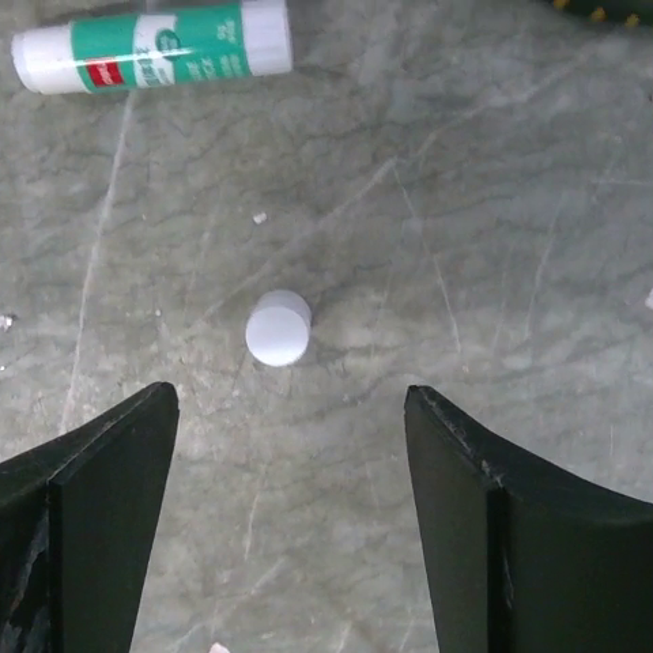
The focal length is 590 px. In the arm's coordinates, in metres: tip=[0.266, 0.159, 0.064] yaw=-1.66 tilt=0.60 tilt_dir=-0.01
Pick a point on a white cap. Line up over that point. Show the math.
White cap: at (276, 323)
Going straight down, the gripper lands at: (302, 352)
Error right in the image ≈ -0.008 m
Error up in the image ≈ 0.009 m
Image right, in the arm's axes = (cos(yaw), sin(yaw)) = (cos(-1.66), sin(-1.66)) = (-0.089, -0.996)
Image up, in the arm's axes = (-sin(yaw), cos(yaw)) = (0.996, -0.089)
Move = error right * image right + error up * image up = -0.008 * (-0.089, -0.996) + 0.009 * (0.996, -0.089) = (0.010, 0.007) m
Goal = tip + move = (0.266, 0.159) + (0.010, 0.007) = (0.276, 0.166) m
Length of the move = sqrt(0.010^2 + 0.007^2) = 0.012 m
Already lined up (within 0.02 m)? 0.012 < 0.02, so yes
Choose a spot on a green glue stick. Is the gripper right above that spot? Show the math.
Green glue stick: at (225, 41)
Going straight down, the gripper lands at: (302, 352)
Error right in the image ≈ -0.020 m
Error up in the image ≈ 0.089 m
Image right, in the arm's axes = (cos(yaw), sin(yaw)) = (cos(-1.66), sin(-1.66)) = (-0.089, -0.996)
Image up, in the arm's axes = (-sin(yaw), cos(yaw)) = (0.996, -0.089)
Move = error right * image right + error up * image up = -0.020 * (-0.089, -0.996) + 0.089 * (0.996, -0.089) = (0.090, 0.012) m
Goal = tip + move = (0.266, 0.159) + (0.090, 0.012) = (0.356, 0.171) m
Length of the move = sqrt(0.090^2 + 0.012^2) = 0.091 m
Lined up (within 0.02 m)? 0.091 >= 0.02, so no
